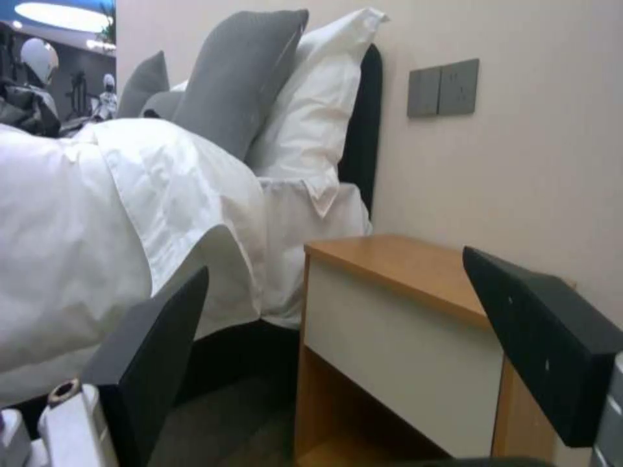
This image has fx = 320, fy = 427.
Question: Depth of the spot at x=370, y=117 from the viewer?
A) 45.0 cm
B) 90.2 cm
C) 63.7 cm
Answer: B)

Question: For this image, determine the depth of the spot at x=167, y=176.
A) 92.3 cm
B) 44.8 cm
Answer: B)

Question: Please identify which of the spot at x=358, y=43 and the spot at x=595, y=161 is nearest the camera.
A) the spot at x=358, y=43
B) the spot at x=595, y=161
Answer: B)

